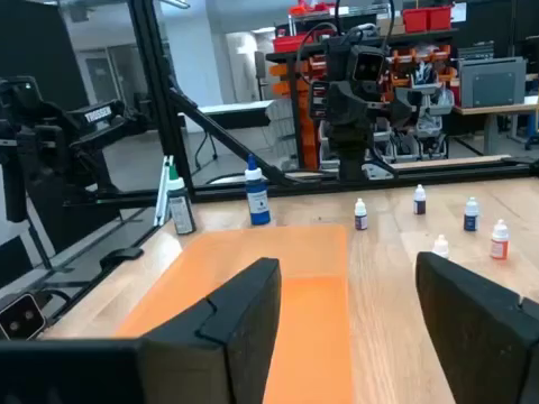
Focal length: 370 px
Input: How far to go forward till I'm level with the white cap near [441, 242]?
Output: About 28 centimetres.
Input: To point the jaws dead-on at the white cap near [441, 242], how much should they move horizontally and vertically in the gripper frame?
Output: Right 14 centimetres; down 13 centimetres.
